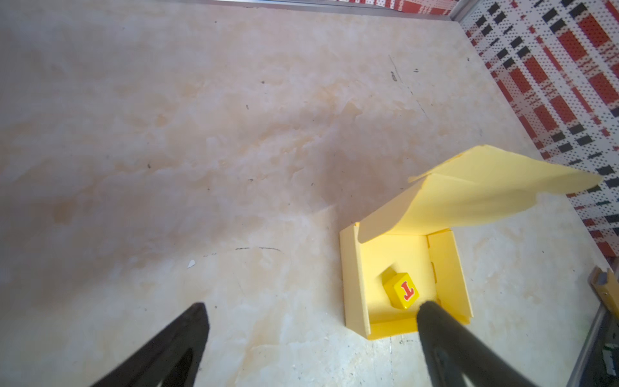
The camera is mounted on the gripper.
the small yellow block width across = 3.4cm
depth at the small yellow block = 26.2cm
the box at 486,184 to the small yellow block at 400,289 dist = 15.0cm
